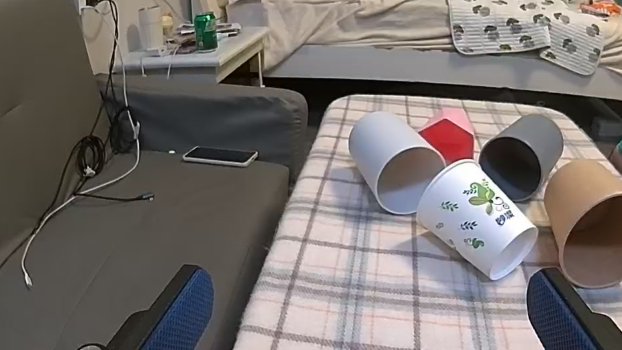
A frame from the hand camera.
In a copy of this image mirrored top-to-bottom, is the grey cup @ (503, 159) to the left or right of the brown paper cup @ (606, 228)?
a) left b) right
a
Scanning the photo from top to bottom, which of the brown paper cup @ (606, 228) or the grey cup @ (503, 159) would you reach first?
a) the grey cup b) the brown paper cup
a
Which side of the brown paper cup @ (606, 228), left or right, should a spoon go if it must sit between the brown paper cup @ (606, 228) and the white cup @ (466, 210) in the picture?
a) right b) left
b
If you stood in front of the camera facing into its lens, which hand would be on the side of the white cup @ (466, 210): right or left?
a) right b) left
b
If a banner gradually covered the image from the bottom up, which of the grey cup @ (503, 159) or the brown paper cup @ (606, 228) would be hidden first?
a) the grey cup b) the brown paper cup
b
